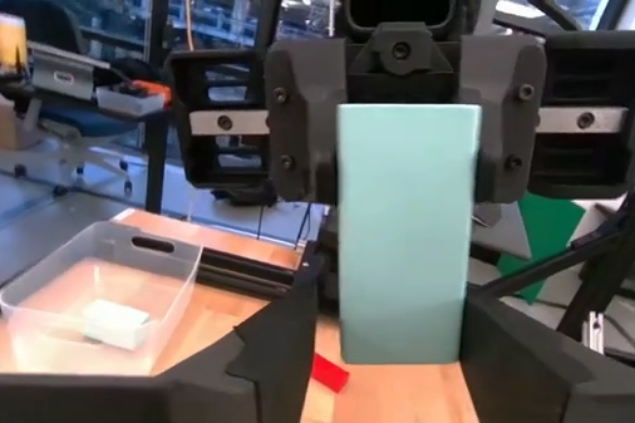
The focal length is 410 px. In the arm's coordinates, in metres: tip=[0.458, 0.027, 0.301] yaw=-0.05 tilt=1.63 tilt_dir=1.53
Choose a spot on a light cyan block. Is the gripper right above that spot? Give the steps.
Light cyan block: at (402, 232)
Going straight down, the gripper lands at: (386, 300)
Gap right in the picture ≈ -0.003 m
Gap up in the picture ≈ -0.007 m, after correcting for the viewing angle (in raw pixels, the point is above the landing spot)
Picture right, in the arm's axes = (cos(yaw), sin(yaw)) = (cos(-0.05), sin(-0.05)) = (0.999, -0.050)
Picture up, in the arm's axes = (-sin(yaw), cos(yaw)) = (0.050, 0.999)
Move = gap right * picture right + gap up * picture up = -0.003 * (0.999, -0.050) + (-0.007) * (0.050, 0.999) = (-0.003, -0.007) m
Target = tip + move = (0.458, 0.027) + (-0.003, -0.007) = (0.455, 0.020) m
Distance to move = sqrt((-0.003)^2 + (-0.007)^2) = 0.008 m
Lined up (within 0.02 m)? 0.008 < 0.02, so yes
